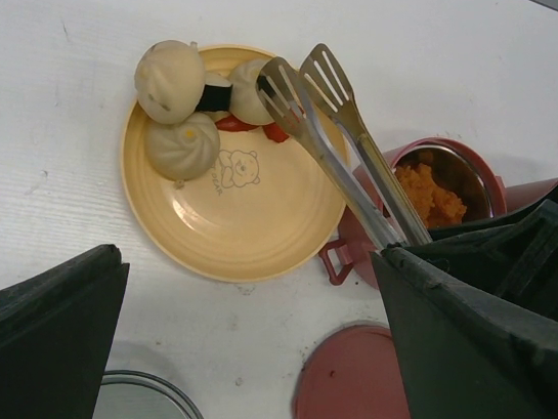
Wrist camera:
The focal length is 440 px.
Query: How far does the camera sit from pixel column 525, row 136? In mm, please. No need to be exact. Digits only.
Result: 536
Query: depth of pixel column 352, row 224
In mm, please. No need to be exact. Digits only.
Result: 400
Query: How far does the camera sit from pixel column 351, row 267? In mm, please. No need to be exact. Digits only.
Result: 412
Query: Estimate the distance between the camera and pixel column 424, row 411. In mm, please. No need to be exact. Digits only.
Result: 111
Query: How much distance lies between pixel column 50, row 65 and pixel column 424, row 411, point to point? In mm, please. No need to be exact. Digits only.
Result: 356
